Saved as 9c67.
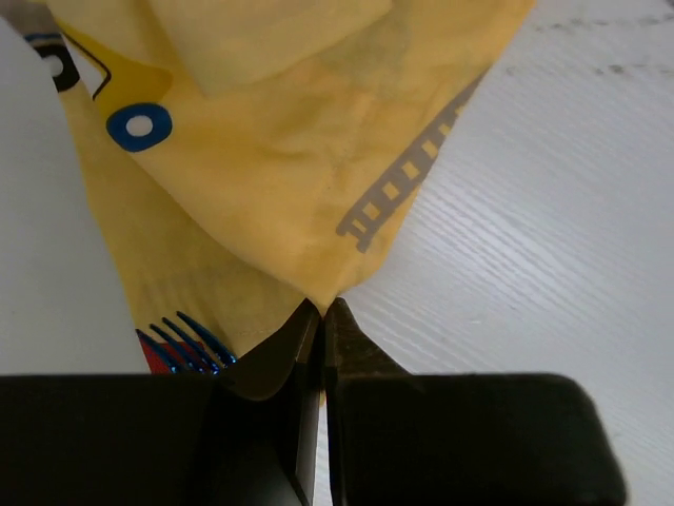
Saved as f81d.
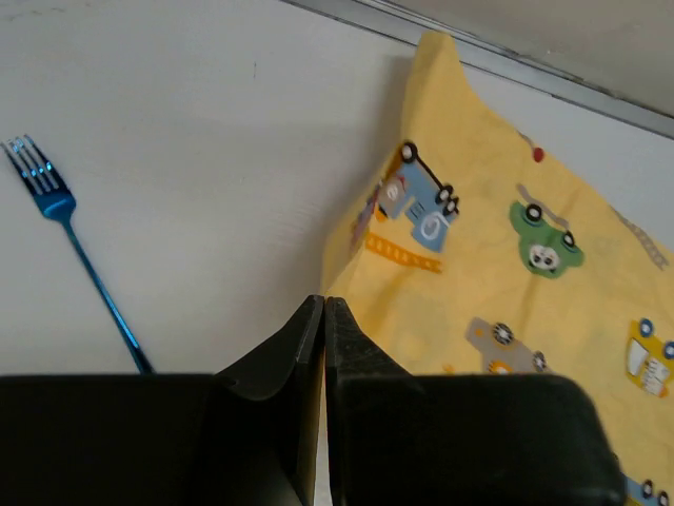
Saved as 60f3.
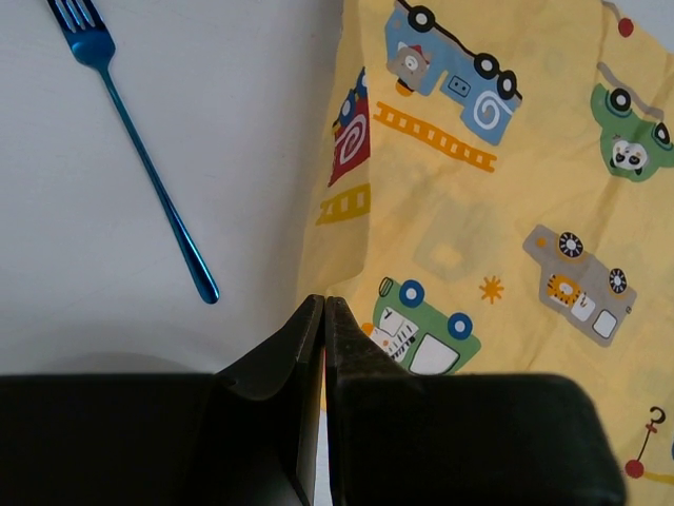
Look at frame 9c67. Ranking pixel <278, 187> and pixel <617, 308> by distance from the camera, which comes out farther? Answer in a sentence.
Of pixel <278, 187> and pixel <617, 308>, the one sitting further away is pixel <617, 308>.
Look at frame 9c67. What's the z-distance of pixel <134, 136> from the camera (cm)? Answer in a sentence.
The estimated depth of pixel <134, 136> from the camera is 13.1cm.
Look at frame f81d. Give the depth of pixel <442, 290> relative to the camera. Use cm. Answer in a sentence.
The distance from the camera to pixel <442, 290> comes out to 34.8cm.
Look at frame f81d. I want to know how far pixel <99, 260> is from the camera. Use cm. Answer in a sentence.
In camera coordinates, pixel <99, 260> has a depth of 29.3cm.
